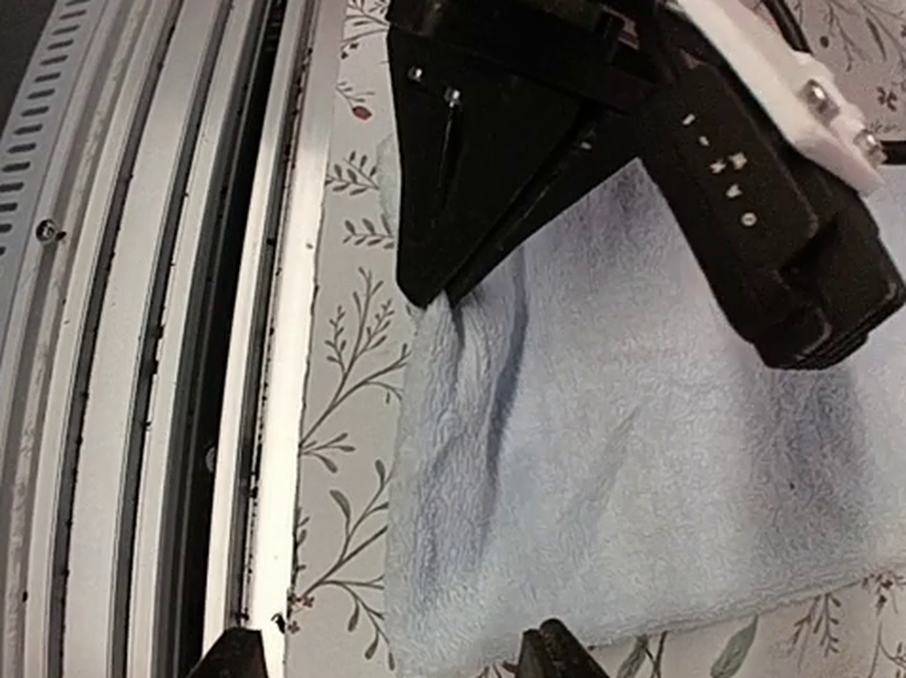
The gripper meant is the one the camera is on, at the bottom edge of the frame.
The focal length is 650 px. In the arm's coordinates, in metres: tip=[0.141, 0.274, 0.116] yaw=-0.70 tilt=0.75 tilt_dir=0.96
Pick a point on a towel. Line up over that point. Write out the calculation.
Towel: at (612, 473)
Going straight down, the gripper lands at: (421, 594)
Offset right in the picture ≈ 0.061 m
Offset up in the picture ≈ 0.033 m
Picture right, in the arm's axes = (cos(yaw), sin(yaw)) = (cos(-0.70), sin(-0.70)) = (0.765, -0.644)
Picture up, in the arm's axes = (-sin(yaw), cos(yaw)) = (0.644, 0.765)
Move = offset right · picture right + offset up · picture up = 0.061 · (0.765, -0.644) + 0.033 · (0.644, 0.765) = (0.068, -0.014) m
Target = tip + move = (0.141, 0.274) + (0.068, -0.014) = (0.209, 0.260) m
Distance to move = √(0.068² + (-0.014)²) = 0.069 m
Lined up to begin with (within 0.02 m)? 0.069 ≥ 0.02, so no
